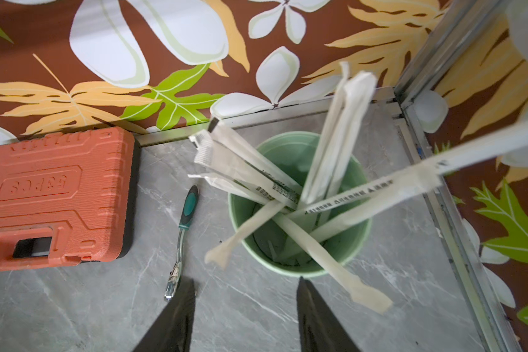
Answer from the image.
[request] Is it accurate to tell a viewer of this photo that the green handle sits on the left side of the green cup?
[reply] yes
[request] If the photo were cut vertically halfway between the green handle and the green cup, would the green handle be on the right or left piece?
[reply] left
[request] In a camera coordinate system whose z axis points into the scene, would the green cup sit at a lower z than the green handle?
[reply] yes
